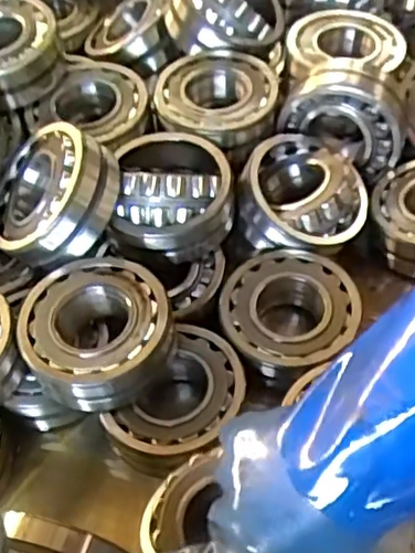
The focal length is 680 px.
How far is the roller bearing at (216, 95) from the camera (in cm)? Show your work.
Edge pixels: (152, 101), (278, 101)
True size ~ 12.0 cm
Size in pixels = 278 - 152 = 126 px
Distance = focal length * true size / size in pixels = 680 * 12.0 / 126 = 64.8 cm
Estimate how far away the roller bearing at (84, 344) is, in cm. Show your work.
Edge pixels: (16, 333), (173, 333)
True size ~ 12.4 cm
Size in pixels = 173 - 16 = 157 px
Distance = focal length * true size / size in pixels = 680 * 12.4 / 157 = 53.7 cm
